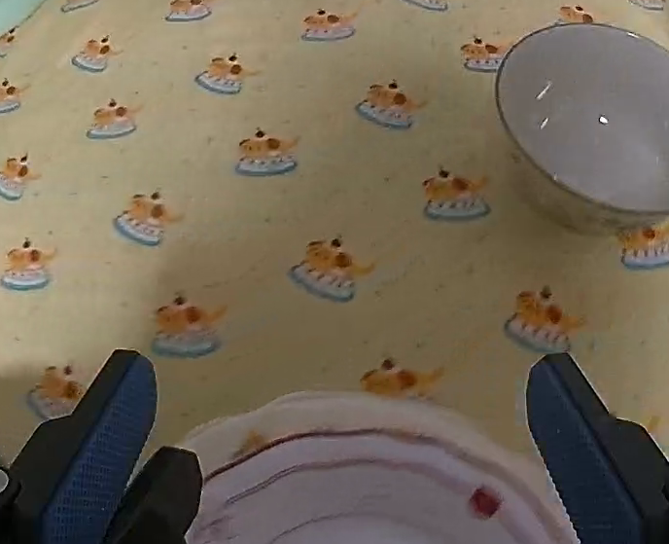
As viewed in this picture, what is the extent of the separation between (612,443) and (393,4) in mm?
396

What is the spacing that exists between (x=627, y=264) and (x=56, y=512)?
312 millimetres

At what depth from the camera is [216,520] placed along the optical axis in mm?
225

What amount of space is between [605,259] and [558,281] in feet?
0.106

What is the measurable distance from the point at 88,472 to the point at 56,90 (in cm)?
39.9

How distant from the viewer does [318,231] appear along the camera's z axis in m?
0.333

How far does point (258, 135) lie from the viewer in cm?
36.7

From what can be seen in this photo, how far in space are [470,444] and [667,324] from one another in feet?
0.482

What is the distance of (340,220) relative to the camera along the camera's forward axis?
335 millimetres

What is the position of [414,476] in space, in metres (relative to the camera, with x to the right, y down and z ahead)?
(0.031, 0.081, 0.225)

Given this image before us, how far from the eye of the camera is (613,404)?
27.5cm

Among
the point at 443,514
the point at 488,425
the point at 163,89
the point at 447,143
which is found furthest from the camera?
the point at 163,89

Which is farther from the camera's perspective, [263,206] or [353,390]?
[263,206]

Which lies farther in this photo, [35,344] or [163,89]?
[163,89]

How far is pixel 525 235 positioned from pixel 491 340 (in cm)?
6.5

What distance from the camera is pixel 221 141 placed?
14.48 inches

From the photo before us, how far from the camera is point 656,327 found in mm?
290

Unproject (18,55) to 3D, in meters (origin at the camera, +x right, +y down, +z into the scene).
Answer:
(-0.267, -0.174, 0.429)

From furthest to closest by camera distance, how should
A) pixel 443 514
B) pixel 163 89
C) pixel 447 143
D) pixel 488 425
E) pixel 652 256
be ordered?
pixel 163 89, pixel 447 143, pixel 652 256, pixel 488 425, pixel 443 514

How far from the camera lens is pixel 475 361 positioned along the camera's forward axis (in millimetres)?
292

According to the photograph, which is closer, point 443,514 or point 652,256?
point 443,514

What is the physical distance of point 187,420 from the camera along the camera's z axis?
0.955ft

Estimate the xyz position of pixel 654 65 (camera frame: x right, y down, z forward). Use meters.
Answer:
(0.182, -0.112, 0.290)
